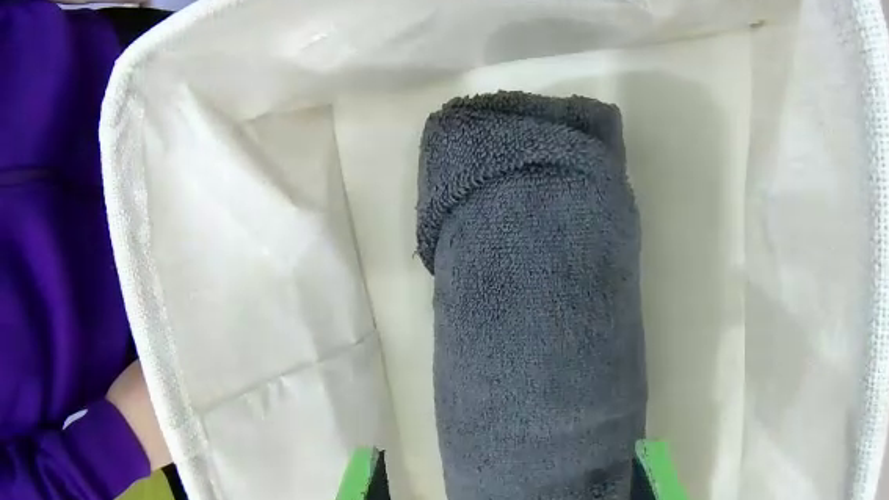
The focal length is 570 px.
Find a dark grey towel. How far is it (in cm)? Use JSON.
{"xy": [533, 383], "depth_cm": 18.3}
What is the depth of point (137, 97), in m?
0.147
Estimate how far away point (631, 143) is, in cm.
22.3
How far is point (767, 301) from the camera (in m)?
0.192
